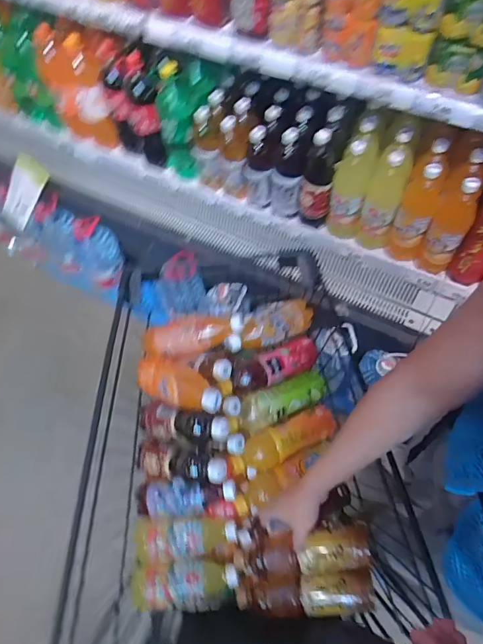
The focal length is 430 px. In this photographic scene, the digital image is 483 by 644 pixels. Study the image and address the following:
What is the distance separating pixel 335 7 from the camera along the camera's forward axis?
0.802 metres

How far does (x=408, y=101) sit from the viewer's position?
864mm

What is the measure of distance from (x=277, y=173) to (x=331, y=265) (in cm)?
28.5

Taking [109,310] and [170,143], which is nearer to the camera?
[170,143]

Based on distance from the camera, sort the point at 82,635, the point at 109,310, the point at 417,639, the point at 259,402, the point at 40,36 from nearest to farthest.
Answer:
the point at 417,639
the point at 82,635
the point at 259,402
the point at 40,36
the point at 109,310

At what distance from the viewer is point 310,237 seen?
1.195 meters

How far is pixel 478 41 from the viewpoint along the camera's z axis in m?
0.735

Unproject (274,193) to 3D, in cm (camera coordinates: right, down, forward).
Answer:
(9.1, -35.1, 117.7)

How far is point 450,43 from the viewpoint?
2.482 feet

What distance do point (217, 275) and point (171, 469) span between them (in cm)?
65.7

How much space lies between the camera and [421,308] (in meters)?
1.107

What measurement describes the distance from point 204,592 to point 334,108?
103.9cm

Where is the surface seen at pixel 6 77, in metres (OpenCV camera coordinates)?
(-0.773, -0.808, 1.468)

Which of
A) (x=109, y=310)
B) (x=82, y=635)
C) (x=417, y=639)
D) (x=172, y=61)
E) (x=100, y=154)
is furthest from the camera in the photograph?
(x=109, y=310)

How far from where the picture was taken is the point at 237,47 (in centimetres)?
98.5

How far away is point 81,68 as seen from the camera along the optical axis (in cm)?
123.3

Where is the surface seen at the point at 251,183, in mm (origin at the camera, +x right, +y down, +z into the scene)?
(27, -378, 1181)

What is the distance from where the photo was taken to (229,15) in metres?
0.948

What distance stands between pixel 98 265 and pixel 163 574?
42.77 inches

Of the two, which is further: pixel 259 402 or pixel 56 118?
pixel 56 118

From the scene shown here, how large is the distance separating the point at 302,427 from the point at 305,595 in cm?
25.6

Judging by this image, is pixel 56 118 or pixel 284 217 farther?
pixel 56 118

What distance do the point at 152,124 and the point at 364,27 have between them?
2.169 feet
